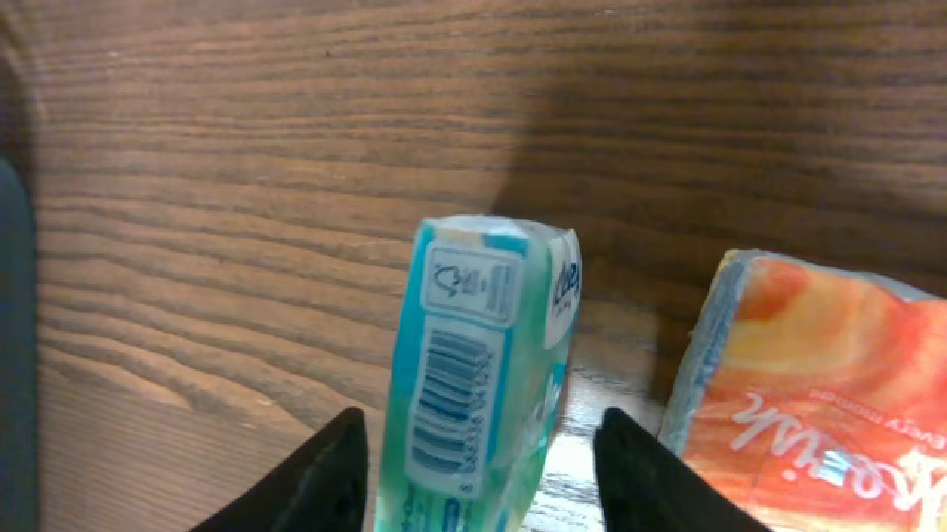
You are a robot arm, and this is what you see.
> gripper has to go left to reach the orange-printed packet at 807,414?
no
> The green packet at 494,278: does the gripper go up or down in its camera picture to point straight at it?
up
